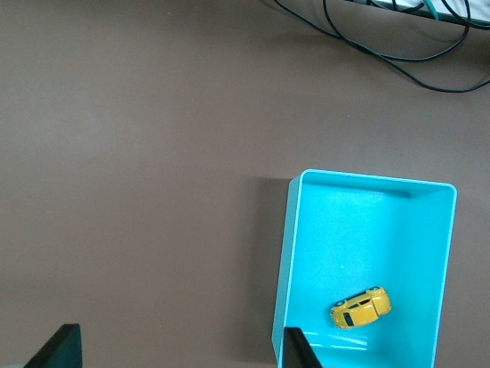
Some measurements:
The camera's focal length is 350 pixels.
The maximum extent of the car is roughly 10.4 cm.
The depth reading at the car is 58.2 cm.
